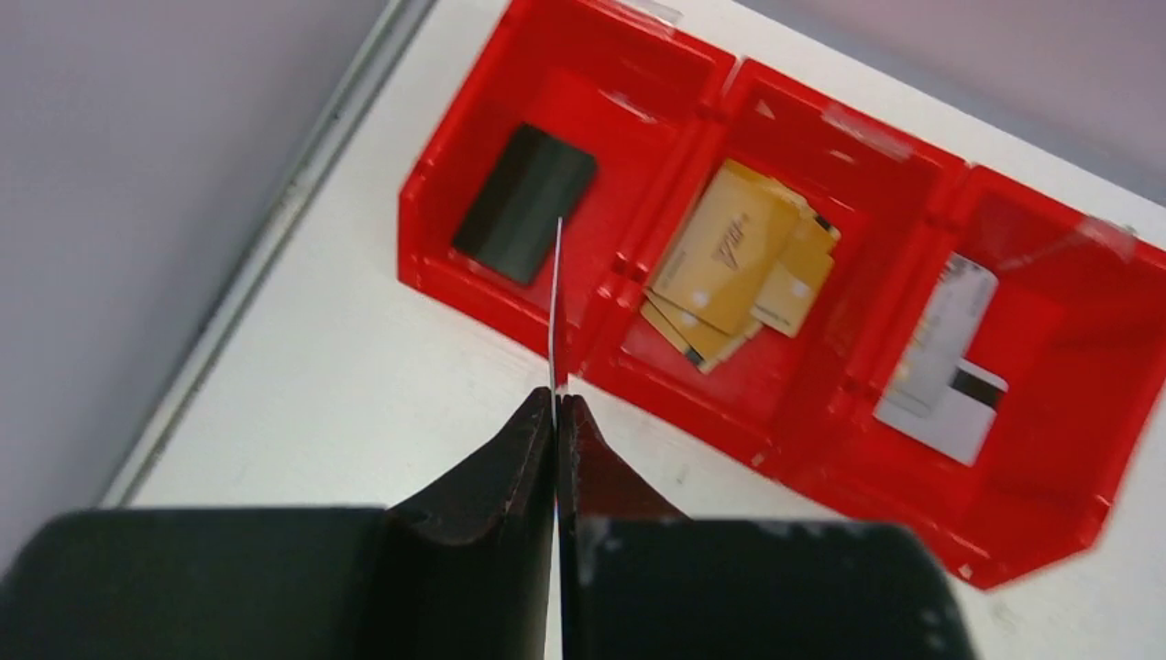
To get the silvery-grey card at pixel (942, 360) over to the black card at pixel (523, 204), would it have to go right or left in the image? Answer: Left.
Does the black card at pixel (523, 204) measure over 0.1 m across? True or false? Answer: False.
The silvery-grey card at pixel (942, 360) won't move. To reach it, does the black card at pixel (523, 204) go up or down in the image? Answer: Down.
